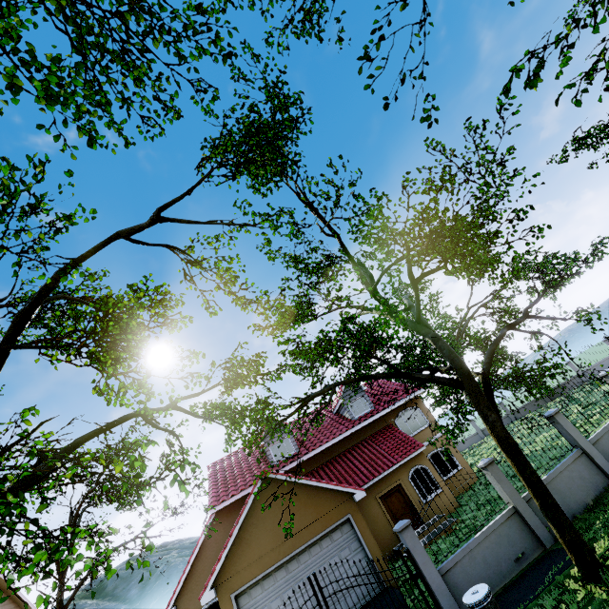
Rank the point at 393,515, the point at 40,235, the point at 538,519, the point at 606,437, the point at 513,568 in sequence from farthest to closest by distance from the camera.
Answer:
1. the point at 393,515
2. the point at 606,437
3. the point at 538,519
4. the point at 513,568
5. the point at 40,235

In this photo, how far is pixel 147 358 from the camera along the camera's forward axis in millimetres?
8617

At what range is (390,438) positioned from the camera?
63.9 ft

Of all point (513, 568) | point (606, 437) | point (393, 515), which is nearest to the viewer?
point (513, 568)

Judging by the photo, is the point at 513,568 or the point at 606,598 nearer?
the point at 606,598

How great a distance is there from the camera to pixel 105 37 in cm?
559

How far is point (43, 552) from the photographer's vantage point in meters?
3.79

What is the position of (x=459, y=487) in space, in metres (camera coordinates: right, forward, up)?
(9.62, 18.94, -11.39)

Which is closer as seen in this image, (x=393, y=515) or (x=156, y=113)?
(x=156, y=113)

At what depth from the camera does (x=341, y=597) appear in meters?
11.2

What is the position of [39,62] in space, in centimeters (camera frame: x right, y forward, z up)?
(-413, 475, 377)

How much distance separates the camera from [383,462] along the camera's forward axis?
17.6 m

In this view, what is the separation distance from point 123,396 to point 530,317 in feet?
44.8

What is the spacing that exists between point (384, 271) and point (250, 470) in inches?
616

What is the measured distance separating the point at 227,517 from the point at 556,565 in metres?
15.1

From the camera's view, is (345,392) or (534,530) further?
(345,392)

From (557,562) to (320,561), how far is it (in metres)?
7.76

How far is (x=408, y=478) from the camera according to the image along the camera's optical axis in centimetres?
1712

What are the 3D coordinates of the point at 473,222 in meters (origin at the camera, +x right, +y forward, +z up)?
(5.47, 9.87, 2.67)

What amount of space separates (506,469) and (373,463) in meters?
7.69

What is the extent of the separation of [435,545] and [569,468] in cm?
651

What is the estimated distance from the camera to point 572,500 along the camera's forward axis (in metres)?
9.88

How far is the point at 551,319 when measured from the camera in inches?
452
